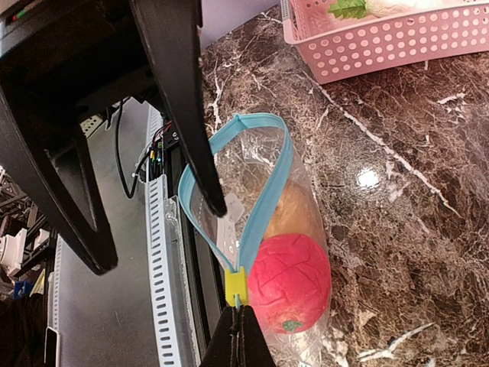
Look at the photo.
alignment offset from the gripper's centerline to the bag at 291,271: Right: 3 centimeters, down: 2 centimeters.
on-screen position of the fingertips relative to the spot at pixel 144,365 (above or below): Above.
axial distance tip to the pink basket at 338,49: 24 centimeters.
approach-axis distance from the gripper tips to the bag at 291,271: 5 centimeters.
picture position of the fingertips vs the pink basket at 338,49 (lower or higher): Lower.
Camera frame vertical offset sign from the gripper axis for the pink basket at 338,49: Up.
